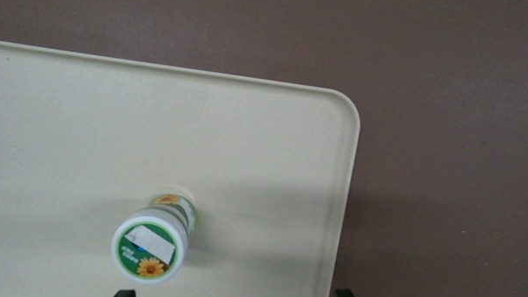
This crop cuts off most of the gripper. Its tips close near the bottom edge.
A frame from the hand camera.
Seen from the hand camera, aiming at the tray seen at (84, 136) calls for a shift up.
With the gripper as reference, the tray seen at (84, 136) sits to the left.
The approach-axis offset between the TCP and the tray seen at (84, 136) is 17.2cm.
